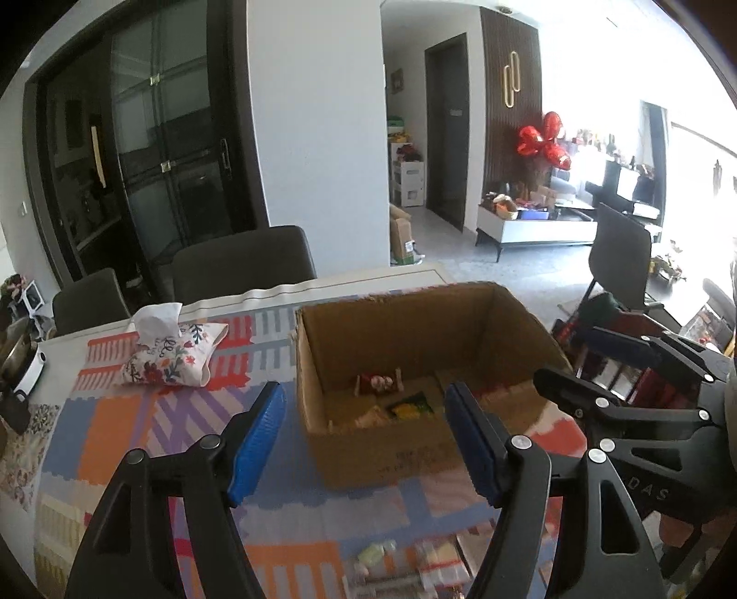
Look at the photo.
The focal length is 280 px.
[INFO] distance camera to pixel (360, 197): 1.30 m
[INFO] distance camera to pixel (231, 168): 1.13 m
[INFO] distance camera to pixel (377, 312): 0.30 m
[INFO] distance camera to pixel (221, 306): 0.56 m
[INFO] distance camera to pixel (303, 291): 0.59 m
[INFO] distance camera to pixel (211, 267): 0.62 m
